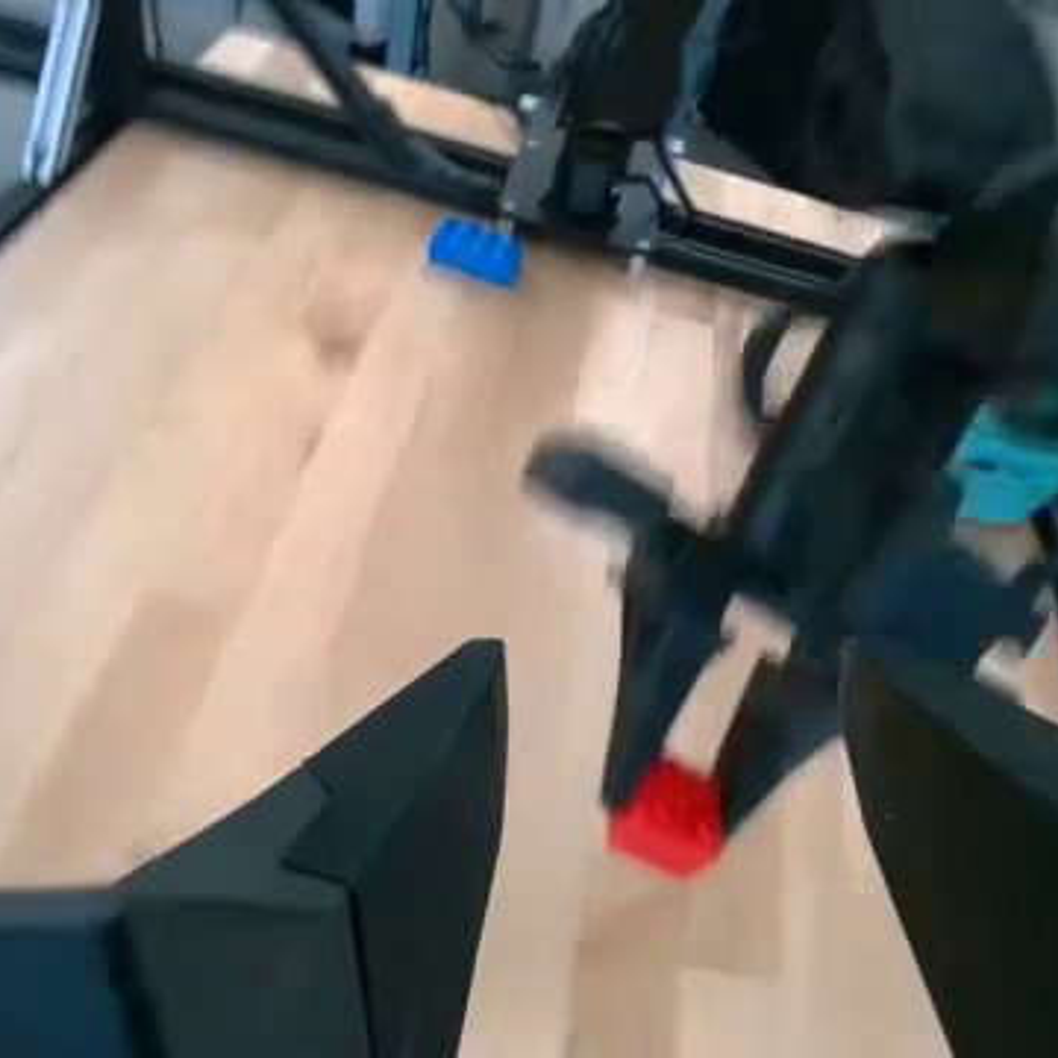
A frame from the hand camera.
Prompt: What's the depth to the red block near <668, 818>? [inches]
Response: 12 in, roughly.

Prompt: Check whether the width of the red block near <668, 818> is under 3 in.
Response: Yes

